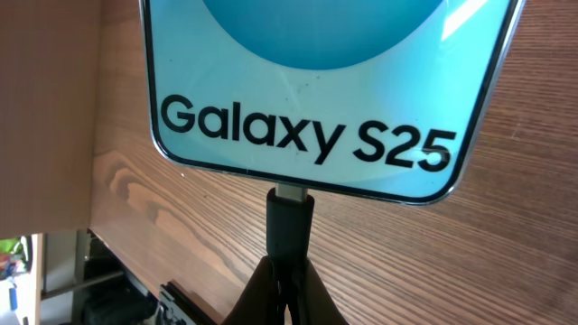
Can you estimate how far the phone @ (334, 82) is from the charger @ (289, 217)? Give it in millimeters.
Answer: 38 millimeters or so.
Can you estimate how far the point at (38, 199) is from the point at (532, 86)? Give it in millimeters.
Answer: 902 millimeters or so.
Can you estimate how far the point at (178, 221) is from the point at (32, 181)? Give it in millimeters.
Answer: 429 millimeters or so.
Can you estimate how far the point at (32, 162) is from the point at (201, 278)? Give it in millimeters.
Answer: 513 millimeters or so.
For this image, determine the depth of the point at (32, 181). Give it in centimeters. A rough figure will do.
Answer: Maybe 66 centimeters.
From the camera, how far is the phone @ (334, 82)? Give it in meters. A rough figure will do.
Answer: About 0.06 meters.
